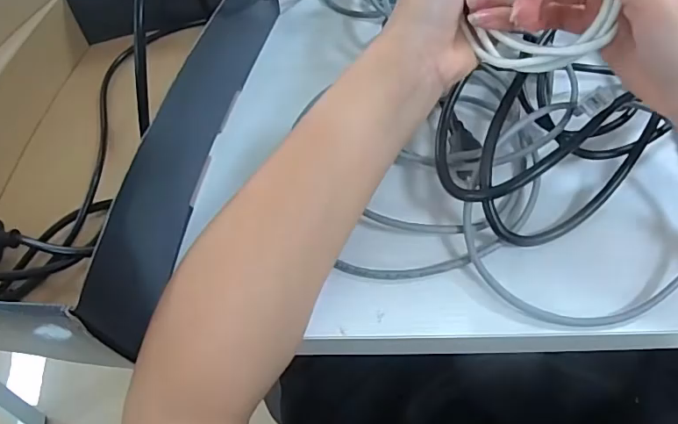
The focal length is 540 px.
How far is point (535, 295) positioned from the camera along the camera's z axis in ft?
0.886

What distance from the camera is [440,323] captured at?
27.5cm

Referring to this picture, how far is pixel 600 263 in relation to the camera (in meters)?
0.275

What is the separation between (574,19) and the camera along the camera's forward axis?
0.280m

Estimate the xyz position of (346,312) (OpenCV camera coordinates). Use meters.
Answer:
(0.004, 0.054, 0.288)

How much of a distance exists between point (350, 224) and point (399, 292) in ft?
0.150

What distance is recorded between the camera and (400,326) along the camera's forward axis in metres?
0.279

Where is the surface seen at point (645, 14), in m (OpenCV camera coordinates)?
(0.132, -0.099, 0.209)

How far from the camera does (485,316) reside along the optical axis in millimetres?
272

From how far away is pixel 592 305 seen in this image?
0.861 ft

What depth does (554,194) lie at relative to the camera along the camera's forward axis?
303mm

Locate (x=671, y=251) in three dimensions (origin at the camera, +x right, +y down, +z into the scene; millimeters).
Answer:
(193, 18, 272)

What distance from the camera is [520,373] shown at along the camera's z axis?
13.57 inches
